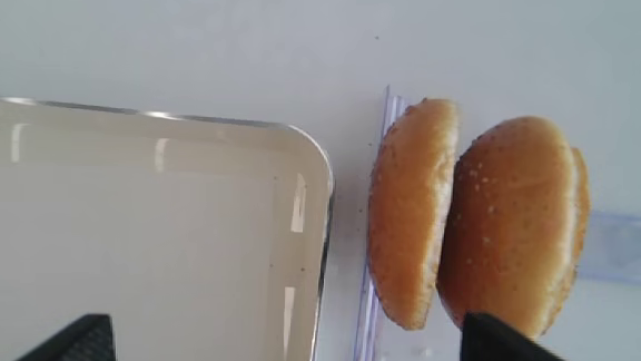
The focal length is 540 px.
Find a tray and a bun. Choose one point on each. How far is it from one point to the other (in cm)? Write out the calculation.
Tray: pixel (181, 226), depth ≈ 29.0 cm
Bun: pixel (412, 182), depth ≈ 18.4 cm
Offset across the image ≈ 10.0 cm
Depth offset = 29.0 − 18.4 = 10.6 cm
Total distance = √(offset across the image² + depth offset²) = √(10.0² + 10.6²) = 14.6 cm
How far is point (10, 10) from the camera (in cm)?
29.2
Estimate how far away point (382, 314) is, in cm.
28.2
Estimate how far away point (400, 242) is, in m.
0.188
